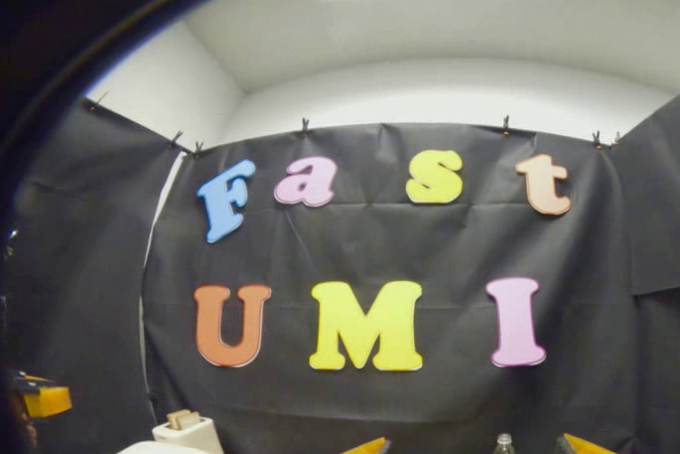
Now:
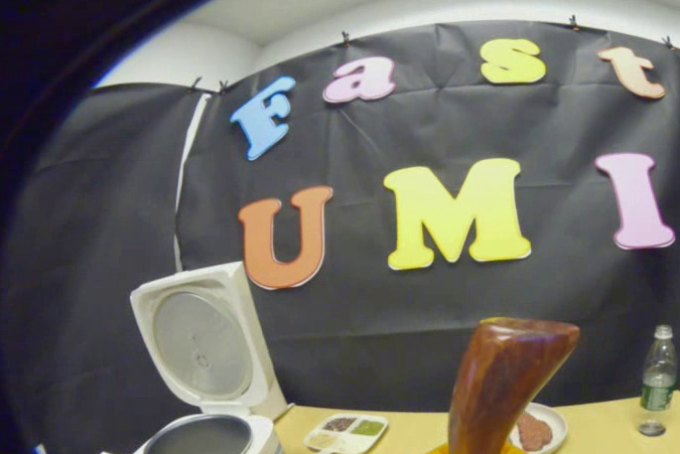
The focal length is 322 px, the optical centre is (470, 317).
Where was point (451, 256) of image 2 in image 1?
[358, 363]
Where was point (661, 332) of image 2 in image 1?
[502, 439]
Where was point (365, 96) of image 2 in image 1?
[307, 202]
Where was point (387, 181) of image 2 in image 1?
[314, 291]
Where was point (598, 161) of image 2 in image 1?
[488, 286]
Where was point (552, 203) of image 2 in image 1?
[444, 324]
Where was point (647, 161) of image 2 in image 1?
[532, 285]
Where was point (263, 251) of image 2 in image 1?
[212, 332]
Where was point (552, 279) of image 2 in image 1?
[438, 388]
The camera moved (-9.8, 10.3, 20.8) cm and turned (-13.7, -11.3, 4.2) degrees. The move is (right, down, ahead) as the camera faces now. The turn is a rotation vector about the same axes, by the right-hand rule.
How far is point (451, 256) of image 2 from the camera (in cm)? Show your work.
In image 1: (358, 363)
Lens distortion: too large to triangulate
Depth ≈ 75.0 cm
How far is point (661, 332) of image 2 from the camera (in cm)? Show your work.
In image 1: (502, 439)
Lens distortion: too large to triangulate
Depth ≈ 46.9 cm
